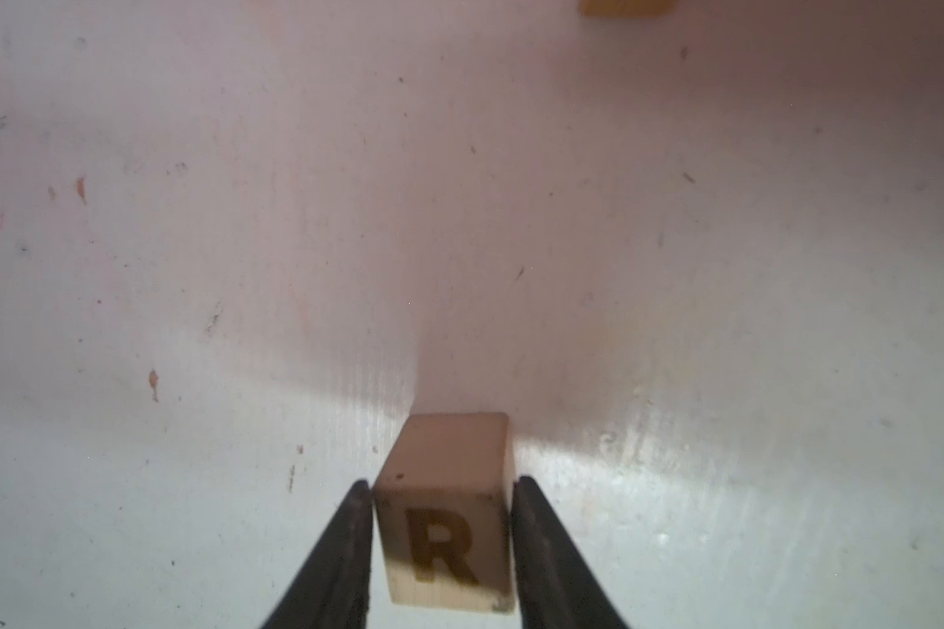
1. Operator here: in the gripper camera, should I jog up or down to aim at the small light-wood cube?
Up
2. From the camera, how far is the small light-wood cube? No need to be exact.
8 centimetres
